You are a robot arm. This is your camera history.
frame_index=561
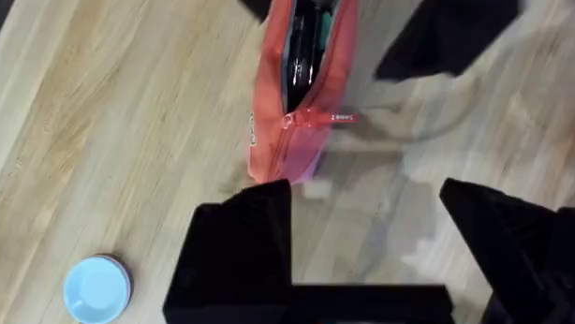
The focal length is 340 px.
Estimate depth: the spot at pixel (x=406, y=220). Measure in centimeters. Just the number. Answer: 39.3
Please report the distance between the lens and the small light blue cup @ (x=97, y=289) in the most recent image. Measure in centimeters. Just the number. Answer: 41.1
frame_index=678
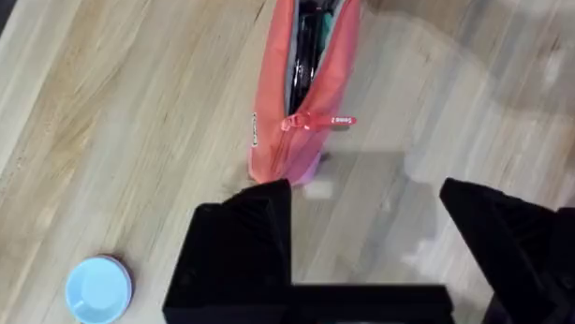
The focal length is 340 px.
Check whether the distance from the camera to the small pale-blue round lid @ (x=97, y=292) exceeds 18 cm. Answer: yep
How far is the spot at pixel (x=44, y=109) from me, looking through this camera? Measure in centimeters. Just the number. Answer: 44.6
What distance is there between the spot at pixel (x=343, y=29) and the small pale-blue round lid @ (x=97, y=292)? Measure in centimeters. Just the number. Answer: 41.1
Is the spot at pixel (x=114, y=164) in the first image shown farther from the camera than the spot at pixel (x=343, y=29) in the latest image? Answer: yep
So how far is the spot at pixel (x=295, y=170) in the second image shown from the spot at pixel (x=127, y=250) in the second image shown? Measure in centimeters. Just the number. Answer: 23.8
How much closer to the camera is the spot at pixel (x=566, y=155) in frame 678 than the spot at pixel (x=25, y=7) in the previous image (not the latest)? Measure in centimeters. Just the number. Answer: 7.6
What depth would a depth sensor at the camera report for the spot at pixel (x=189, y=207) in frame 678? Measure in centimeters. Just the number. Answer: 41.8
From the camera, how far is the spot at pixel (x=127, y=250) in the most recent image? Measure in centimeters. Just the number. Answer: 42.2
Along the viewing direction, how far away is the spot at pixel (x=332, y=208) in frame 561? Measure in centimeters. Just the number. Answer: 40.1
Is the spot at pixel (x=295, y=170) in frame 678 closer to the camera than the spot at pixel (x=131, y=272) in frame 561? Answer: yep
